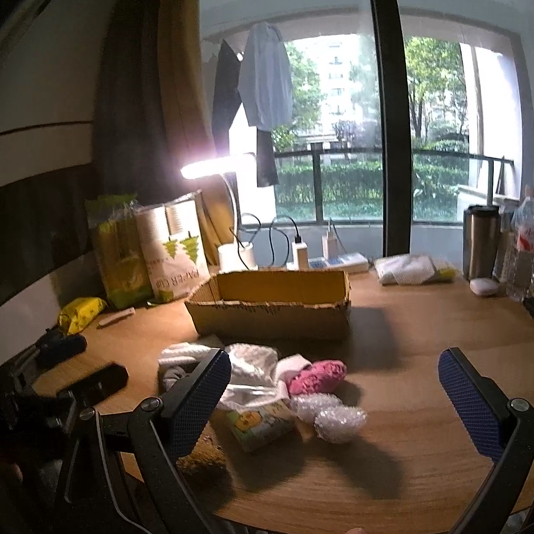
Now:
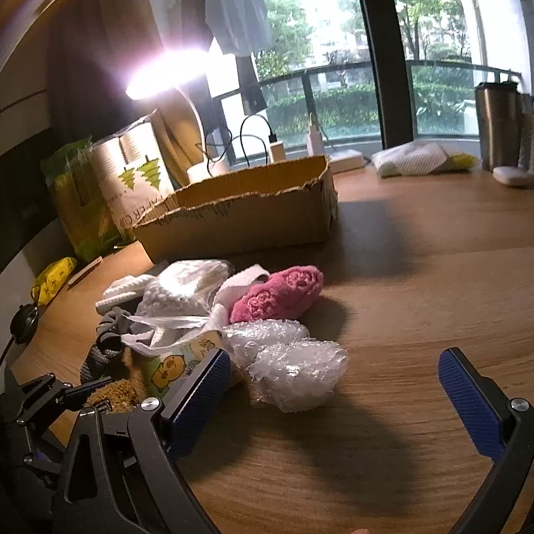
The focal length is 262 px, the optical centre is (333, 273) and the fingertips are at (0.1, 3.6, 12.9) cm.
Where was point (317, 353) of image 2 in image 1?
[352, 413]
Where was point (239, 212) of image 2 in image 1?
[284, 313]
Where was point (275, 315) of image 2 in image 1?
[320, 391]
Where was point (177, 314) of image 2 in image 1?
[250, 384]
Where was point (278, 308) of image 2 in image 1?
[321, 386]
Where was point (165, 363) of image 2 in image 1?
[244, 415]
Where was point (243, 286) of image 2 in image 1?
[295, 371]
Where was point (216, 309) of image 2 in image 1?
[280, 384]
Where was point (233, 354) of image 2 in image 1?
[297, 412]
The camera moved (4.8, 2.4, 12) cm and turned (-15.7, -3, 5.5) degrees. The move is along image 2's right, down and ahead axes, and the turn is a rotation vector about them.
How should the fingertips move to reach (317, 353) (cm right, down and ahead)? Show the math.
Same point in image 1: (352, 413)
Lens distortion: too large to triangulate
Depth ≈ 12.3 cm
Right of the camera ≈ -0.7 cm
Down from the camera ≈ 3.9 cm
Offset = (right, down, depth) - fingertips = (-0.7, 3.9, 12.3) - (0.1, 3.6, 12.9) = (-0.8, 0.3, -0.6) cm
Would closing now pinch that exact spot? yes
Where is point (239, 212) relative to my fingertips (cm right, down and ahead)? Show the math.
Same point in image 1: (284, 313)
Lens distortion: too large to triangulate
Depth ≈ 24.8 cm
Right of the camera ≈ -9.5 cm
Down from the camera ≈ -6.2 cm
Offset = (right, down, depth) - fingertips = (-9.5, -6.2, 24.8) - (0.1, 3.6, 12.9) = (-9.6, -9.8, 11.9) cm
Would closing now pinch that exact spot? no
